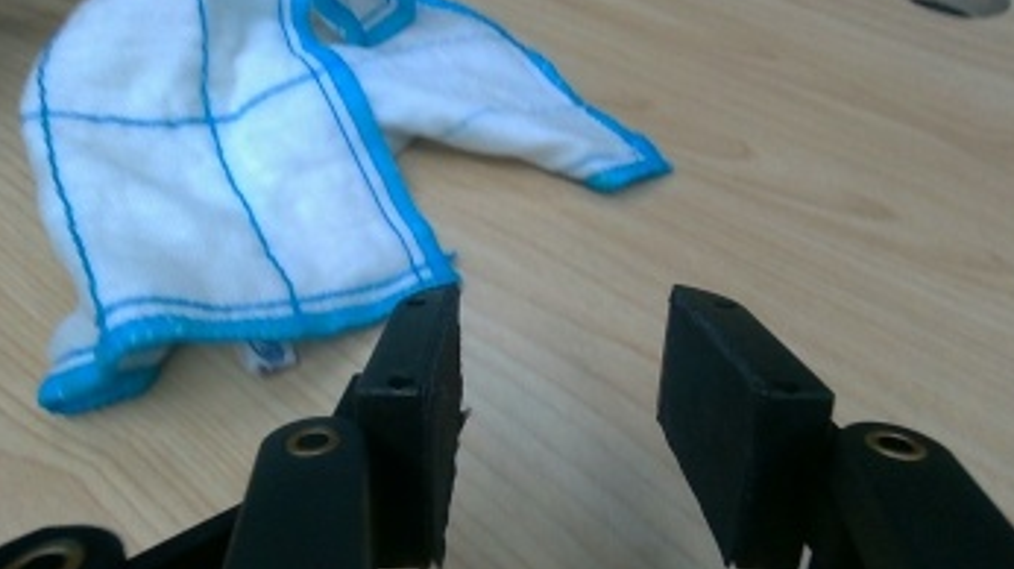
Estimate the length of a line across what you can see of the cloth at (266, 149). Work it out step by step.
Physical size ≈ 17.0 cm
Opposite edges: (40, 199), (567, 84)
Size in the image = √((567 - 40)² + (199 - 84)²) = 539 px
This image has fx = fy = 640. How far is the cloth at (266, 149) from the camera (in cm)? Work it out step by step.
Depth = focal length · physical size / size in the image = 640 · 17.0 / 539 = 20.2 cm
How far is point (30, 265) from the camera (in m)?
0.193
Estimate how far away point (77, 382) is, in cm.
15.2
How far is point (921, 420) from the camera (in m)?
0.164
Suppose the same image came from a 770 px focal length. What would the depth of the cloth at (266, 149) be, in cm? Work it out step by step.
Depth = focal length · physical size / size in the image = 770 · 17.0 / 539 = 24.3 cm
